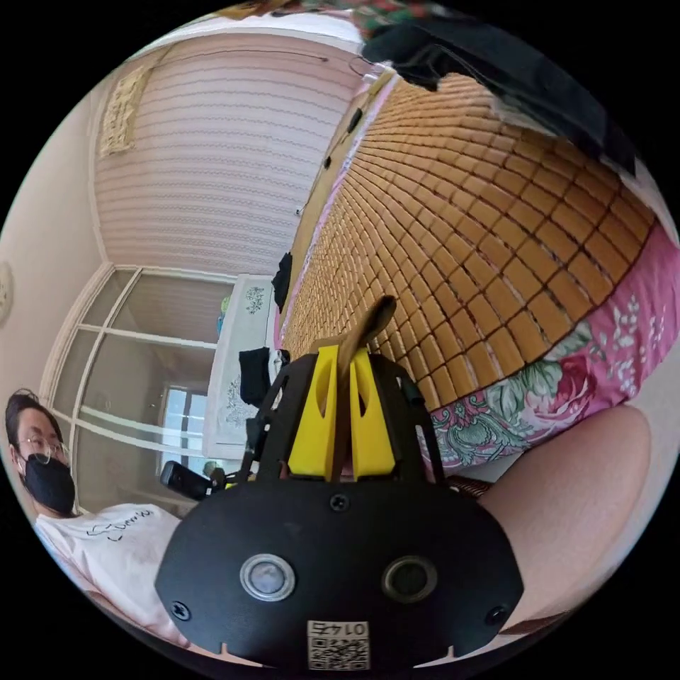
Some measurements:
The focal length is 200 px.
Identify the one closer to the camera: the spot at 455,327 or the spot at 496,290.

the spot at 496,290

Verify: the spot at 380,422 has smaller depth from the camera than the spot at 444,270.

yep

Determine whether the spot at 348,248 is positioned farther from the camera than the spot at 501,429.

yep

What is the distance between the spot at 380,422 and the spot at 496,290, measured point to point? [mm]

roughly 143 millimetres

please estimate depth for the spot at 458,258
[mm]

roughly 160 millimetres

